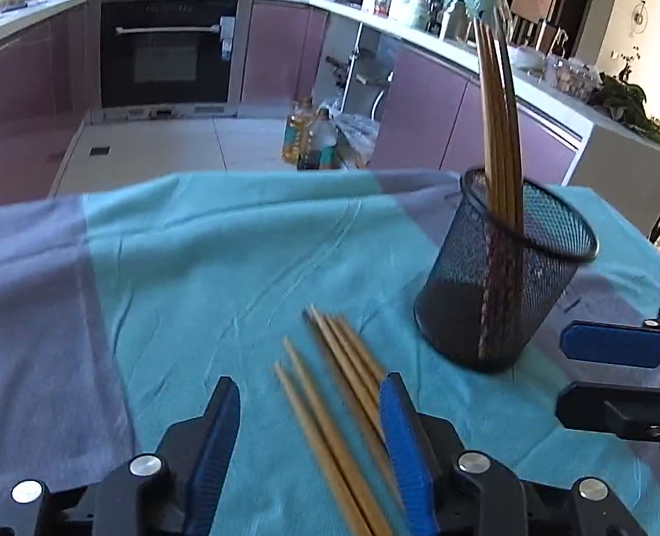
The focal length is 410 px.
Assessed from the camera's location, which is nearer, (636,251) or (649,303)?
(649,303)

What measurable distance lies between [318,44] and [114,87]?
3.881 ft

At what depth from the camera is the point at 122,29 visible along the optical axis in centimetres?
174.7

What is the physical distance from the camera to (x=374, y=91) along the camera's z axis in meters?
1.679

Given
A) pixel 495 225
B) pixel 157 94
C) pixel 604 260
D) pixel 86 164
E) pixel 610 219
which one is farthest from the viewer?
pixel 157 94

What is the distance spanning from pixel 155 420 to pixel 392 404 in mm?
124

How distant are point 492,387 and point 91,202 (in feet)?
1.042

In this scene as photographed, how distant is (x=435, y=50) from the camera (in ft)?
3.638

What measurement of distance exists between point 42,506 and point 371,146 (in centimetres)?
168.5

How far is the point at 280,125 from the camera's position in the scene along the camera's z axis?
238.6 centimetres

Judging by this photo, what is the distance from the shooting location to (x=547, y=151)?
79.1 cm

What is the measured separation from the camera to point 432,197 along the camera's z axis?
0.394 meters

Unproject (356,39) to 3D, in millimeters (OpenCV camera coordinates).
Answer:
(130, -1042, 1682)

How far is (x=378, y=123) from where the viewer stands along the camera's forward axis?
1684 millimetres

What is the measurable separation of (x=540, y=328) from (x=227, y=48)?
230.7cm

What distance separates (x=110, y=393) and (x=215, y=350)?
6.2 centimetres

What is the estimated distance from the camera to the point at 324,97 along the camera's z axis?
2.048 m

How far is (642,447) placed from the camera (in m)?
0.209

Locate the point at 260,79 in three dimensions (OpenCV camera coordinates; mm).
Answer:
(-398, -1123, 2259)

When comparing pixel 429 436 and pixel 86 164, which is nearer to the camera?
pixel 429 436

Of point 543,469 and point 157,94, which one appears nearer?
point 543,469

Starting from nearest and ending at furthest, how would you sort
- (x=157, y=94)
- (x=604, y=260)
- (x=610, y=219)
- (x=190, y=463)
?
1. (x=190, y=463)
2. (x=604, y=260)
3. (x=610, y=219)
4. (x=157, y=94)

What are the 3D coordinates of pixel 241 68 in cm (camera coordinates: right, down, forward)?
(-49.9, -116.4, 216.8)
